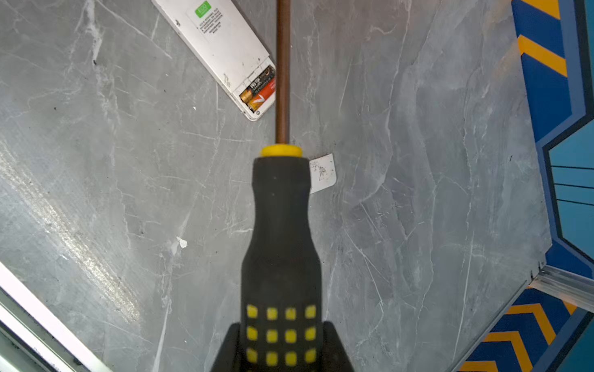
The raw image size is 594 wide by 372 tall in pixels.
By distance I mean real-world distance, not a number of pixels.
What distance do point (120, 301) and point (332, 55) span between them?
1.093 ft

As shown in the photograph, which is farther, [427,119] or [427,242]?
[427,242]

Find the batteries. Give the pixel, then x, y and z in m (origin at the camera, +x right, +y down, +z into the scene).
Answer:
(260,88), at (-0.038, -0.092, 0.272)

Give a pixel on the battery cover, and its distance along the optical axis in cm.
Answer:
[323, 173], 32.5 cm

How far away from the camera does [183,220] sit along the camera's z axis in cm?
27.3

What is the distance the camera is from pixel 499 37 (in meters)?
0.444

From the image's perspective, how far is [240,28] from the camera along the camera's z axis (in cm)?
25.3

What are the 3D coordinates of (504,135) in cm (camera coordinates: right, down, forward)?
(35.1, -8.0, 48.6)

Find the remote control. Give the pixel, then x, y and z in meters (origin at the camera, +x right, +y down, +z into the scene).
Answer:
[208, 29], at (-0.081, -0.133, 0.241)

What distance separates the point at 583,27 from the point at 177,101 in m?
0.550

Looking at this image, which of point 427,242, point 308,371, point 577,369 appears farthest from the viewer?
point 577,369

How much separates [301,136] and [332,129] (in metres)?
0.043

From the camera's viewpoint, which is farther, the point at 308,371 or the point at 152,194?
the point at 152,194

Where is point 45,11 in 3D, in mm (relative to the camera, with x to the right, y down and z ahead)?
(-201, -130, 203)

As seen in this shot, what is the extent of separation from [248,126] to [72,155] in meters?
0.160

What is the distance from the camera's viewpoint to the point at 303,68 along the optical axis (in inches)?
12.05

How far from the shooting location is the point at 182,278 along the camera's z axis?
0.923ft

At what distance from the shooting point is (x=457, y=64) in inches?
16.19

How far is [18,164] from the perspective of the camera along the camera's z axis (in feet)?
0.686

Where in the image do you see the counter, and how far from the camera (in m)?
(428,156), 0.413 m

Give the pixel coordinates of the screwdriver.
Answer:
(282, 248)

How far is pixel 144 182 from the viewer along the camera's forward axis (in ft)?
0.827
